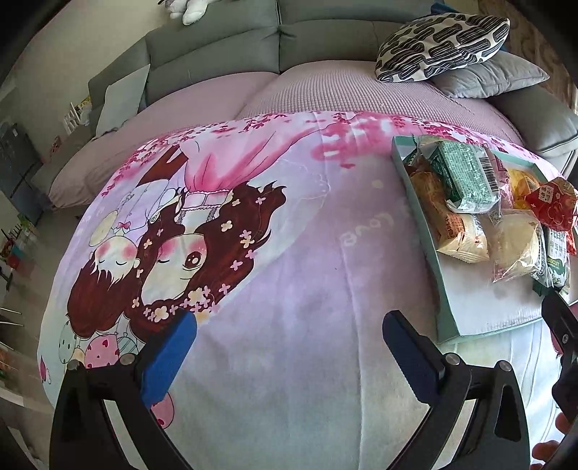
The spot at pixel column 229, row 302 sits 6.9in from the camera.
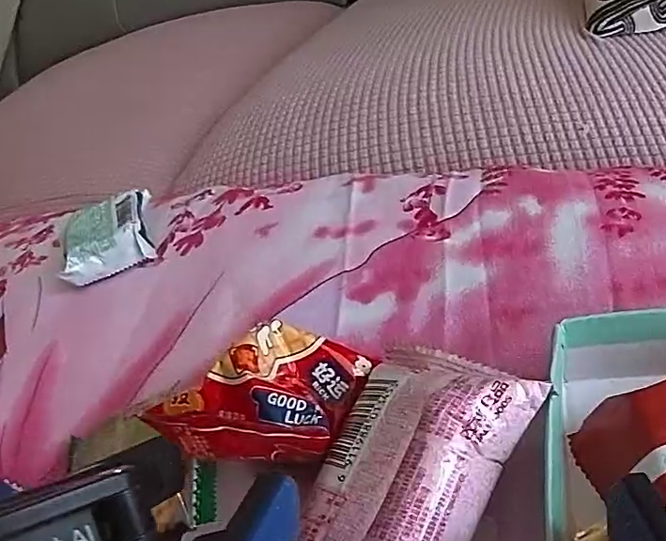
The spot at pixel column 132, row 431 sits 7.9in from the camera.
